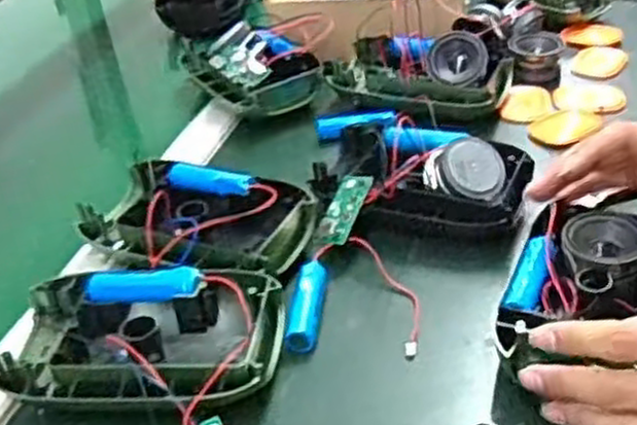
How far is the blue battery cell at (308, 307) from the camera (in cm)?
52.0
